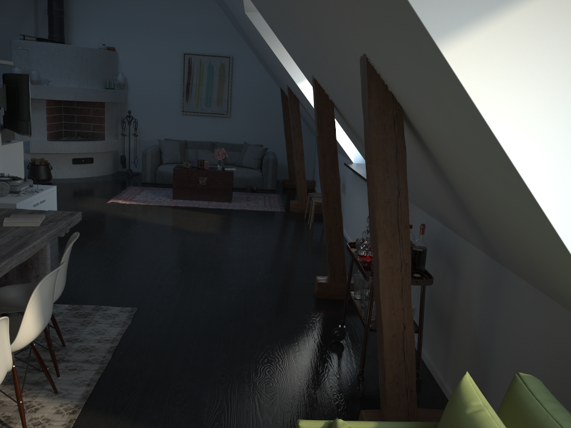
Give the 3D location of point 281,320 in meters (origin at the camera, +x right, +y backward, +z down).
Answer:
(-0.03, -4.15, 0.82)

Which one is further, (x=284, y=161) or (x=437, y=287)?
(x=284, y=161)

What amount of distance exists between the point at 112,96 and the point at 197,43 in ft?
6.34

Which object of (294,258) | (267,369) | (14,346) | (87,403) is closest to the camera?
(14,346)

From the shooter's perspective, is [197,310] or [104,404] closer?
[104,404]

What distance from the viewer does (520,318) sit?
2407 millimetres

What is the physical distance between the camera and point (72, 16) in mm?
10340

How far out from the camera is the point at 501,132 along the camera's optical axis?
1.50 m

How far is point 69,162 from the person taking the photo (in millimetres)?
9787

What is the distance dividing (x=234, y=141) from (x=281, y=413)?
8.53 meters

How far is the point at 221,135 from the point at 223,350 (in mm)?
7804

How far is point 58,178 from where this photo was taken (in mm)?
9725

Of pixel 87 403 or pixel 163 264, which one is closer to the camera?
pixel 87 403

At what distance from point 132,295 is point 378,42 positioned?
3.26 meters

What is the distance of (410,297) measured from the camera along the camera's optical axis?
8.09ft

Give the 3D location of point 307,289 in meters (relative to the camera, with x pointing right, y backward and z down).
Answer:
(0.20, -4.87, 0.68)

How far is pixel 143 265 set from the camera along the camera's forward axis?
5235 millimetres

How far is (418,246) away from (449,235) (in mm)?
335

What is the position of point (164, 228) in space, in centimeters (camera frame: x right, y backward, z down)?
(-149, -669, 18)

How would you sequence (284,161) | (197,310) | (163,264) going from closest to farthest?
(197,310)
(163,264)
(284,161)

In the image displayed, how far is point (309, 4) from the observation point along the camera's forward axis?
2.60 meters

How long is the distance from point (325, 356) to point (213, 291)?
141 centimetres

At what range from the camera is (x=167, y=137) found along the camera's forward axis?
430 inches
